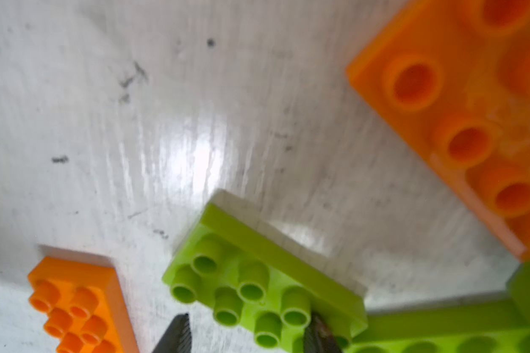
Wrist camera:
If a flash went off at the camera, which object would its light reach last, the stacked orange block at pixel <520, 100> or the green brick at pixel <256, 296>? the green brick
Split the photo with one vertical cut so the stacked orange block at pixel <520, 100> and the green brick at pixel <256, 296> land in different parts: is the green brick at pixel <256, 296> in the left or right part? left
If the image's left-right axis were kept as is, which side of the green brick at pixel <256, 296> would the stacked orange block at pixel <520, 100> be on: right or left? right
Which of the stacked orange block at pixel <520, 100> or the green brick at pixel <256, 296> has the larger y coordinate if y increases upward in the image? the stacked orange block
If a fog effect that thickens with distance were added to this image, which of the green brick at pixel <256, 296> or the stacked orange block at pixel <520, 100> would look more washed out? the green brick
